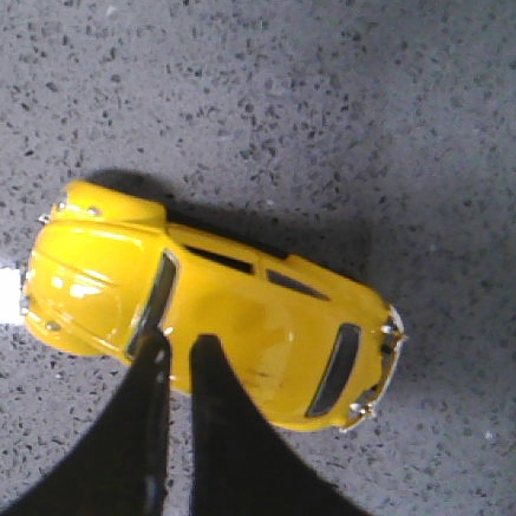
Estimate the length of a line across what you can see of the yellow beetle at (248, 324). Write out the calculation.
Actual span ≈ 10.8 cm
Opposite edges: (33, 250), (391, 374)
Apparent span = √((391 − 33)² + (374 − 250)²) = 379 px
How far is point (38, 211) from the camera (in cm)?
18.0
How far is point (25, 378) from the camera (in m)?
0.183
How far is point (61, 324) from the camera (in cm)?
16.0
